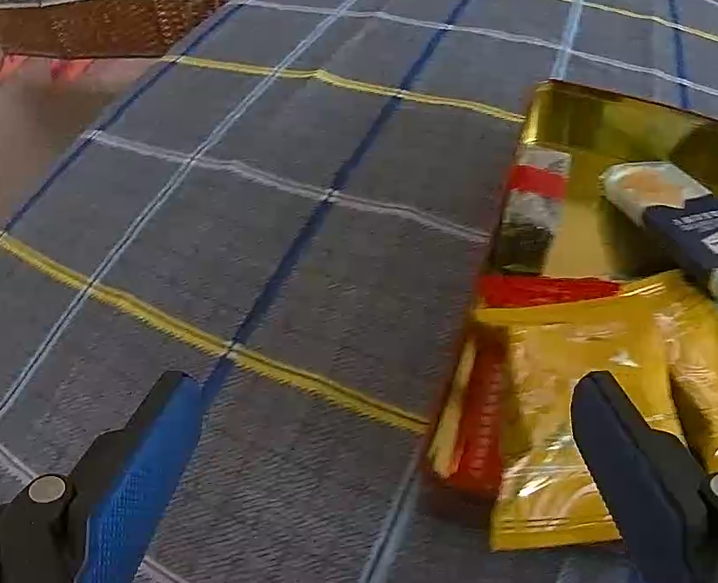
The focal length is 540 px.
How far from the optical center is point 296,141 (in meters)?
0.338

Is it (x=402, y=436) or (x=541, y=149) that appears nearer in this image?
(x=402, y=436)

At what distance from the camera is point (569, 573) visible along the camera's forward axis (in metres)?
0.181

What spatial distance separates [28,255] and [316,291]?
19.9 centimetres

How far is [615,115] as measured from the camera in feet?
0.905

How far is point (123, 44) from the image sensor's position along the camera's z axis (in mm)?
1466

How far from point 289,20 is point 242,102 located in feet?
0.419

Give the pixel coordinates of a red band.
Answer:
[536, 180]

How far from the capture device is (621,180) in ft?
0.869

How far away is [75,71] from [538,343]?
2.027 metres

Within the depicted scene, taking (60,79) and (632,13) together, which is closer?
(632,13)

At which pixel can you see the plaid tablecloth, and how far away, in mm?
(233, 199), 312 mm

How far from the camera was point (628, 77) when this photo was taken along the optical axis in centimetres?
35.6

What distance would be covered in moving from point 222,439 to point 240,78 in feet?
0.929

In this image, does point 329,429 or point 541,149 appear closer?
point 329,429

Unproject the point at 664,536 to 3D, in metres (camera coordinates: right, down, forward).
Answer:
(0.046, 0.039, 0.067)

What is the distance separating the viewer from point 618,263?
262 mm

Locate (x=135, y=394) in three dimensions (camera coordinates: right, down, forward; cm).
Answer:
(-10.9, 5.2, 24.3)

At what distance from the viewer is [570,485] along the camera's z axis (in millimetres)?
151
